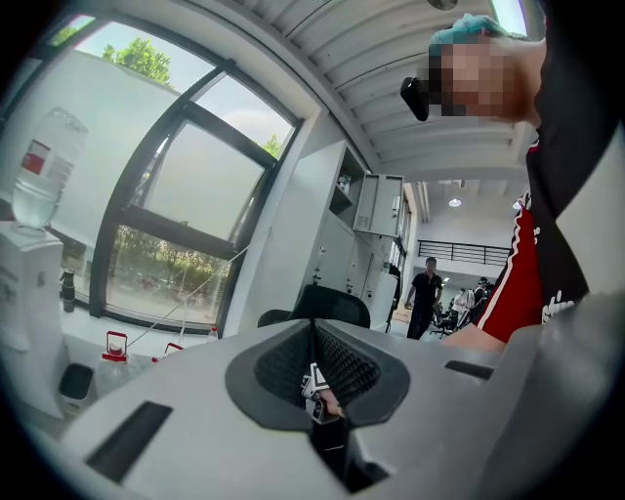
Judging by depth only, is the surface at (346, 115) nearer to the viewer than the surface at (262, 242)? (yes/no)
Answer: no
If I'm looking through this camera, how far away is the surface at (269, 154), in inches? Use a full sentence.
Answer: The camera sees the surface at (269, 154) at a depth of 45.8in.
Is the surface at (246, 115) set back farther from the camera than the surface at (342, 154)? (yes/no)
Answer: yes
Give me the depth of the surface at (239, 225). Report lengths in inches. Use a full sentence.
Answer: The range from the camera to the surface at (239, 225) is 46.8in.
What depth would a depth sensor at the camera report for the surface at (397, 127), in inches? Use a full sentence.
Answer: The estimated depth of the surface at (397, 127) from the camera is 53.6in.
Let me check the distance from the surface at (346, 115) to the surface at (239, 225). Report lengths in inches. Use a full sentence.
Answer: The straight-line distance between the surface at (346, 115) and the surface at (239, 225) is 63.9in.
